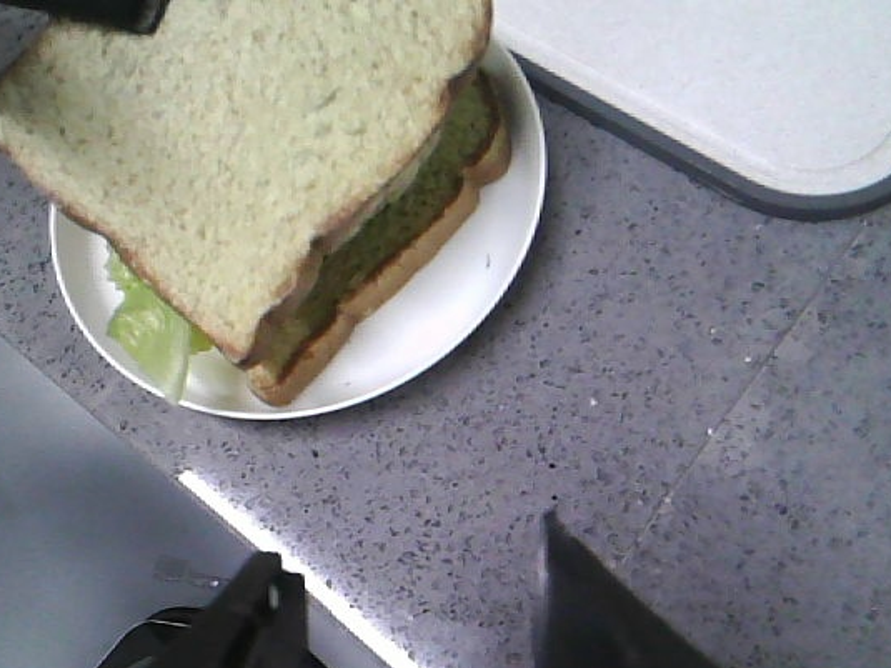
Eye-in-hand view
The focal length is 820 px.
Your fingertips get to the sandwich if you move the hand 4.1 cm left, 4.8 cm up and 14.9 cm forward.
